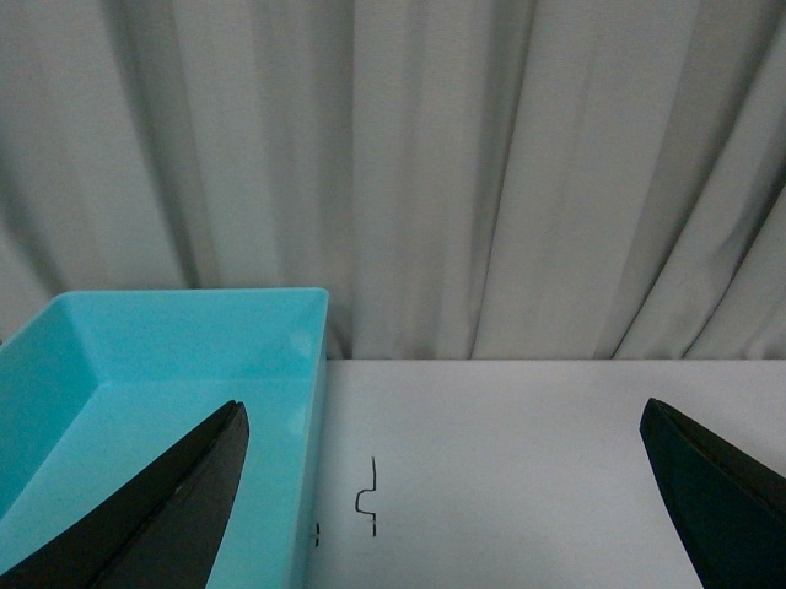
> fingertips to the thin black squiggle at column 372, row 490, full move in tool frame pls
left: 2.4 cm, then down: 25.5 cm, then forward: 18.5 cm
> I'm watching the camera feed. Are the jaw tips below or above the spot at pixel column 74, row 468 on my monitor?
above
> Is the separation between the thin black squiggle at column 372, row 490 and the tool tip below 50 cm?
yes
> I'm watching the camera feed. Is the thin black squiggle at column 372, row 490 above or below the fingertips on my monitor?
below
